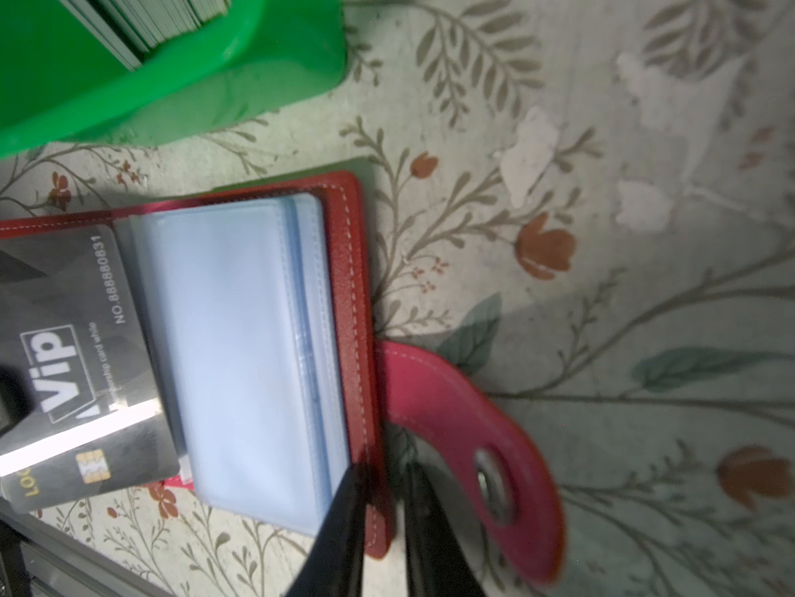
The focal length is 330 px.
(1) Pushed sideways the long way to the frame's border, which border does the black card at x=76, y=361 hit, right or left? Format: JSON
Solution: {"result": "right"}
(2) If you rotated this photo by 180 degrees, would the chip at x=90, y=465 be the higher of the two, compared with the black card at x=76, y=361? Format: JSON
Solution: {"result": "yes"}
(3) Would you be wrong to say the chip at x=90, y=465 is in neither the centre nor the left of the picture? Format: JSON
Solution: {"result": "yes"}
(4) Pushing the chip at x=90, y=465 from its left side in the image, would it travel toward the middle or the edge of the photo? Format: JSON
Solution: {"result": "the middle"}
